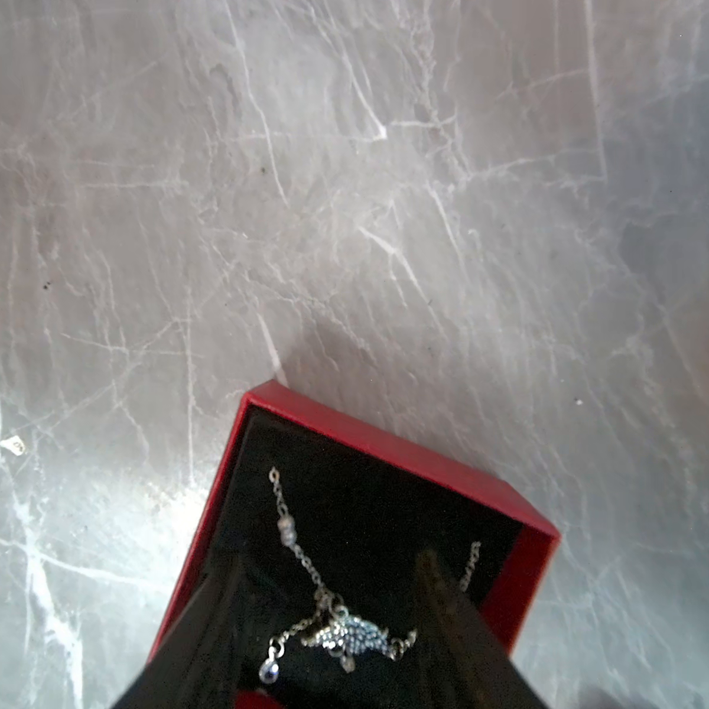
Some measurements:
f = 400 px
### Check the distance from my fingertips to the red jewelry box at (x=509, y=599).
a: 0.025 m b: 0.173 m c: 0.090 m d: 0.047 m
d

